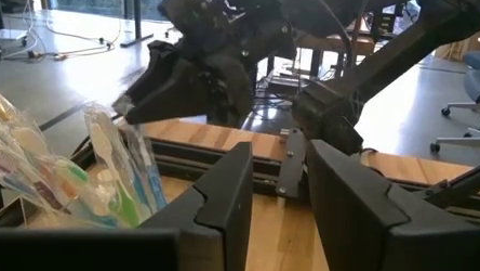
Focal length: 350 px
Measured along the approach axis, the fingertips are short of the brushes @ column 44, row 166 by 18 cm.
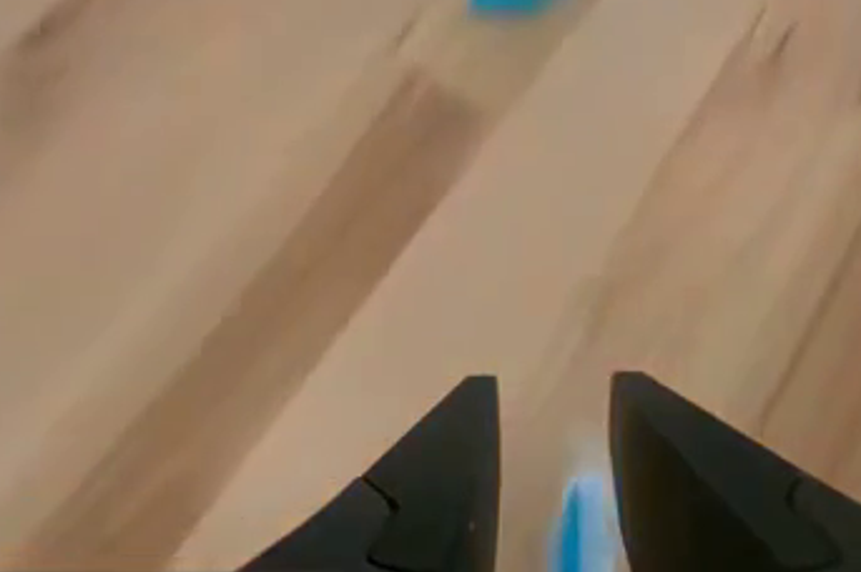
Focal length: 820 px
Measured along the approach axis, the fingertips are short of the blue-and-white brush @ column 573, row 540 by 6 cm.
